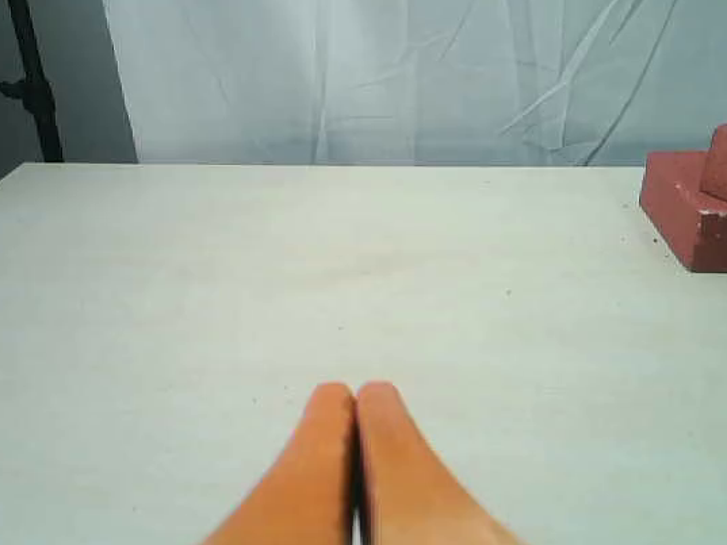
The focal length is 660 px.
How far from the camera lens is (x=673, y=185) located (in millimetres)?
516

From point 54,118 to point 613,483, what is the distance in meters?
0.660

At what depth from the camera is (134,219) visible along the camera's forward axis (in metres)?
0.592

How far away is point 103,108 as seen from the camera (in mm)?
718

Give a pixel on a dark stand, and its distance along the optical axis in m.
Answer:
(31, 73), 0.678 m

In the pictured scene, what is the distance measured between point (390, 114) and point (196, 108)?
20.1cm

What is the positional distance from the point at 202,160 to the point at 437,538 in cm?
68.8

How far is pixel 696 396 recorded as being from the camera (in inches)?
15.29

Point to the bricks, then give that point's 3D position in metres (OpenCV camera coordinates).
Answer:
[715,200], at (0.251, -0.052, 0.486)

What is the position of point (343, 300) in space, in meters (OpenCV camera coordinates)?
(-0.015, 0.020, 0.477)

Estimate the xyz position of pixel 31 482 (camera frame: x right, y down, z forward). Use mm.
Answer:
(-168, 106, 339)

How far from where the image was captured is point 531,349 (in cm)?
42.6

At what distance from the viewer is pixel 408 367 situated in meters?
0.412

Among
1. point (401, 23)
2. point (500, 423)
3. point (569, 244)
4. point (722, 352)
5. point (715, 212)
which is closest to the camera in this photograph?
point (500, 423)

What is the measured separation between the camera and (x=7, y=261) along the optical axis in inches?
20.88

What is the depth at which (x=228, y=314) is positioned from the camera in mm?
464

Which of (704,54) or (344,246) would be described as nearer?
(344,246)

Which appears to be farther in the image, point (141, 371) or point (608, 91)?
point (608, 91)

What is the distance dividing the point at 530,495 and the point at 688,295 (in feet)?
0.745
